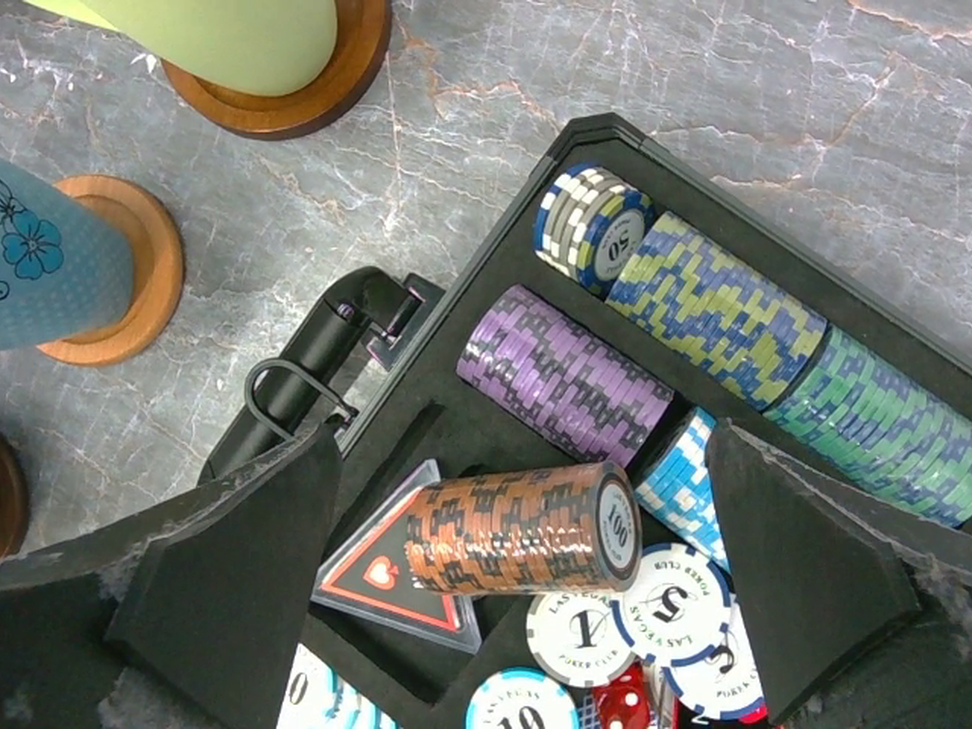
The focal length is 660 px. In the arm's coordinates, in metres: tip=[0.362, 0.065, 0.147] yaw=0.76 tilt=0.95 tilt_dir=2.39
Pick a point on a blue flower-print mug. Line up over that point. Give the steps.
Blue flower-print mug: at (9, 265)
Going straight down, the gripper lands at: (542, 429)
Gap right in the image: about -0.180 m
Gap up in the image: about 0.055 m
Image right, in the arm's axes = (cos(yaw), sin(yaw)) = (cos(0.76), sin(0.76)) = (0.725, 0.689)
Image up, in the arm's axes = (-sin(yaw), cos(yaw)) = (-0.689, 0.725)
Move = gap right * image right + gap up * image up = -0.180 * (0.725, 0.689) + 0.055 * (-0.689, 0.725) = (-0.168, -0.084) m
New position = tip + move = (0.362, 0.065) + (-0.168, -0.084) = (0.194, -0.019) m
Length of the move = sqrt((-0.168)^2 + (-0.084)^2) = 0.188 m
Lined up already (within 0.02 m)? 0.188 >= 0.02, so no
